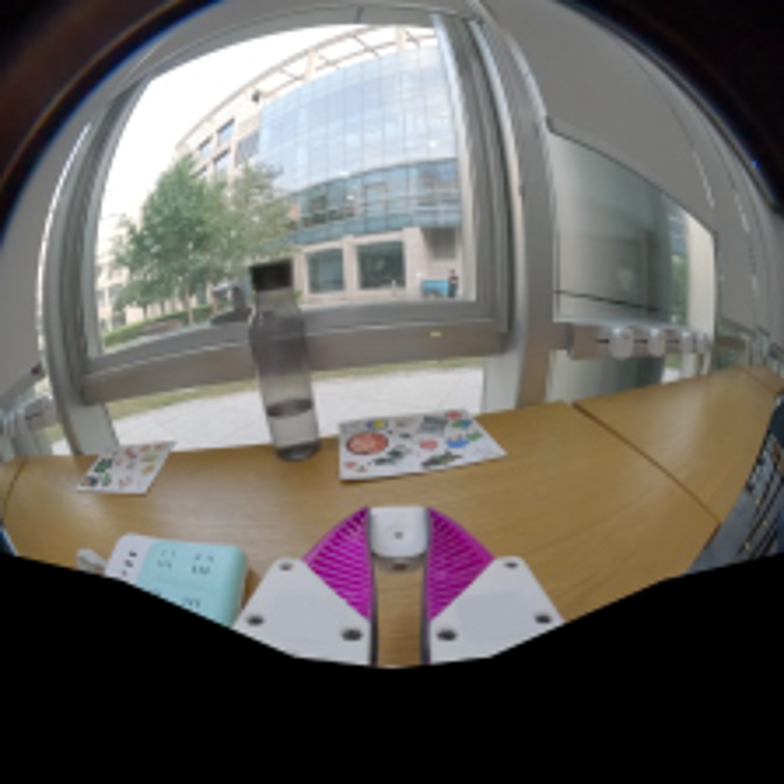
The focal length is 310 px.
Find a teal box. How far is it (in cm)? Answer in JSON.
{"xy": [176, 572], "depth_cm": 16.6}
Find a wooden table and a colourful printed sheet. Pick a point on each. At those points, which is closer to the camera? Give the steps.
Wooden table: at (561, 509), depth ≈ 26.5 cm
Colourful printed sheet: at (414, 442), depth ≈ 41.0 cm
Depths: 26.5 < 41.0
Answer: wooden table
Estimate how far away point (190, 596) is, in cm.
14.8
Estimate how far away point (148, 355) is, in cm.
41.1
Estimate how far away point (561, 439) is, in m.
0.39
